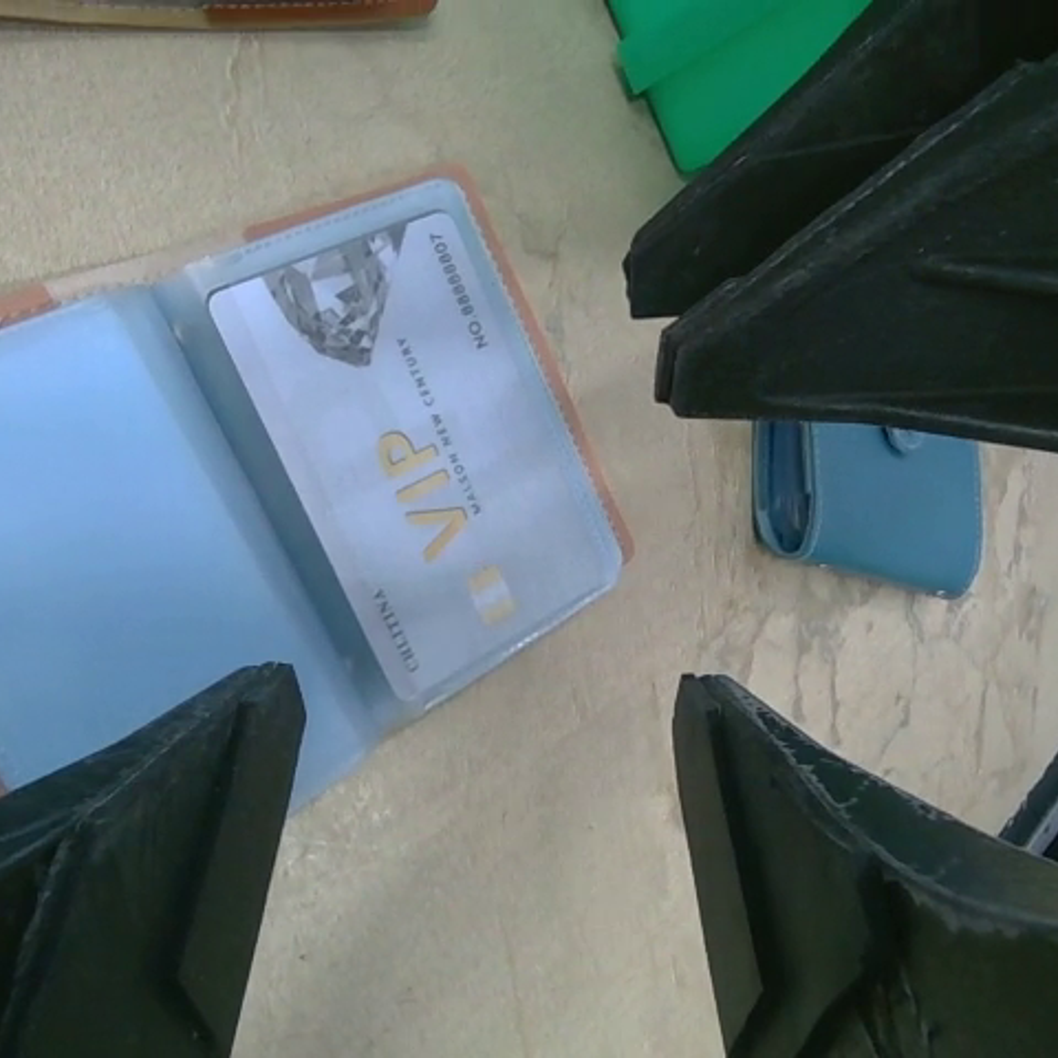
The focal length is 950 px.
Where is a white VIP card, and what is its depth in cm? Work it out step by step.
Pixel: (373, 336)
Endpoints: (331, 248), (523, 645)
Size in pixels = √((523 − 331)² + (645 − 248)²) = 441 px
True size ≈ 8.9 cm
Depth = focal length × true size ÷ size in pixels = 950 × 8.9 ÷ 441 = 19.2 cm
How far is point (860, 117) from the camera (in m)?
0.139
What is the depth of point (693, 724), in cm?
13.7
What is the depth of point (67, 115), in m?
0.173
